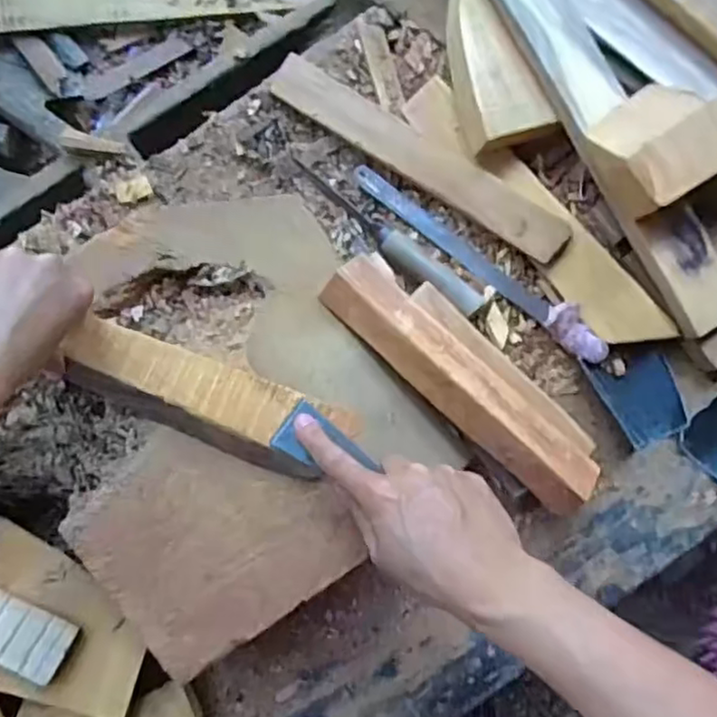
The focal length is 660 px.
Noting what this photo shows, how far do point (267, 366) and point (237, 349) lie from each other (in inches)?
1.04

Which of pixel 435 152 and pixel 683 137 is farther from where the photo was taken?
pixel 435 152

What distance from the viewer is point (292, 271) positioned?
0.61 metres

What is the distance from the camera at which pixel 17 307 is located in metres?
0.38

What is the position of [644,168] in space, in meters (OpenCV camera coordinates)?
(0.244, -0.163, 0.583)

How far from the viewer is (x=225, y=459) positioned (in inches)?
18.82

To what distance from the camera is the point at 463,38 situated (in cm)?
63.8

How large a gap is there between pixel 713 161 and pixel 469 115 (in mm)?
219

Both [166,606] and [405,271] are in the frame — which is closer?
[166,606]

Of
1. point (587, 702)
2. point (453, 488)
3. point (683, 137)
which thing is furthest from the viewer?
point (683, 137)

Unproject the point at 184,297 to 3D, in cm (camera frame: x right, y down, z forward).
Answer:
(-14.1, -4.9, 52.9)

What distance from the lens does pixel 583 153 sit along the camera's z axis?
640 millimetres

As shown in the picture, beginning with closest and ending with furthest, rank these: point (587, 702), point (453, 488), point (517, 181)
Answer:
point (587, 702) < point (453, 488) < point (517, 181)

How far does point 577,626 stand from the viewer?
1.074ft

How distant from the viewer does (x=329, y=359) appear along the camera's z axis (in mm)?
575

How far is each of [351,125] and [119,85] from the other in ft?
2.65

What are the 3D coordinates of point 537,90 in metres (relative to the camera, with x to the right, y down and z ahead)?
(0.169, -0.255, 0.641)

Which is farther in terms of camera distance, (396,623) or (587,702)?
(396,623)

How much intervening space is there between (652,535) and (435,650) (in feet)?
0.78

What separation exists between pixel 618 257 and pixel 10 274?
552 mm

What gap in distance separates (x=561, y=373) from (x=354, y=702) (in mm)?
373

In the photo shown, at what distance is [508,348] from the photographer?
0.67 m

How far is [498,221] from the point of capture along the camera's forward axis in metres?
0.66
